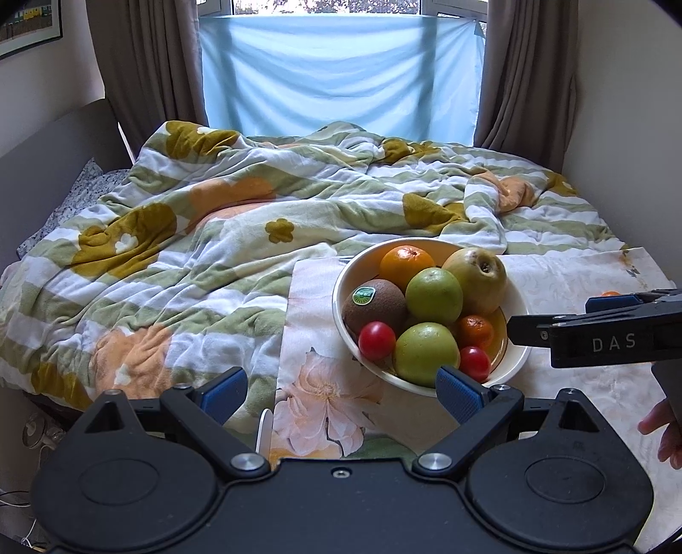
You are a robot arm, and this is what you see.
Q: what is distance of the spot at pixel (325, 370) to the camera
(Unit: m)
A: 0.273 m.
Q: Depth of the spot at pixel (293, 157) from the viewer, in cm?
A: 81.7 cm.
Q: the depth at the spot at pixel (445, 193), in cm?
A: 84.1 cm.
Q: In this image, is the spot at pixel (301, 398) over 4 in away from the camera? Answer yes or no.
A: Yes.
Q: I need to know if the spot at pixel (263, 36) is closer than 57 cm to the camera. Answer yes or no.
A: No.
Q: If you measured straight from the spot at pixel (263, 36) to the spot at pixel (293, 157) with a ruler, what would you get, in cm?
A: 79.9 cm.
